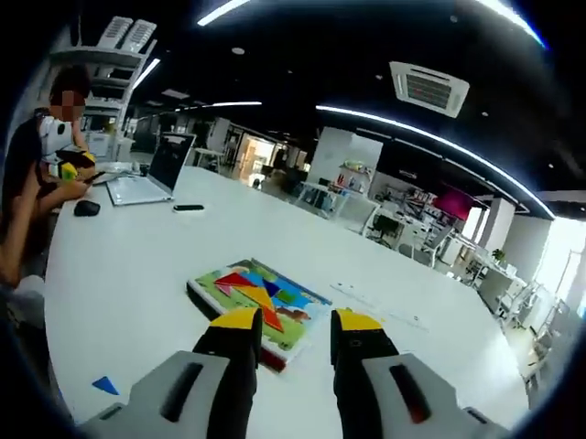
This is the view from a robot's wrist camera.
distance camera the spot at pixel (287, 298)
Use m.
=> 0.321m
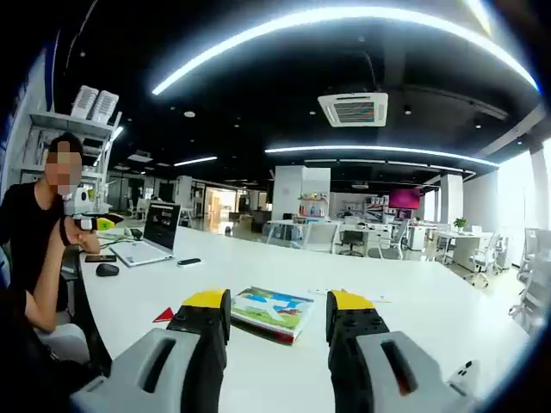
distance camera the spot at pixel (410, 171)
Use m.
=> 4.271m
